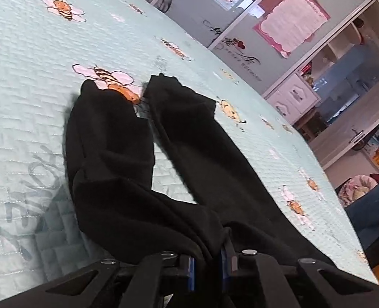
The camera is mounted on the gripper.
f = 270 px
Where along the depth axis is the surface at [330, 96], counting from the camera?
It's about 123.8in away.
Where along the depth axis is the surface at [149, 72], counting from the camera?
It's about 23.9in away.
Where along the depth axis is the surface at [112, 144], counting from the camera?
It's about 11.7in away.
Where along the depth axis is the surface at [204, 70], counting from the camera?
It's about 40.6in away.
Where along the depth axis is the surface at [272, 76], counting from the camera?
It's about 94.2in away.
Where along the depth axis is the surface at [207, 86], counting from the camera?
It's about 34.7in away.
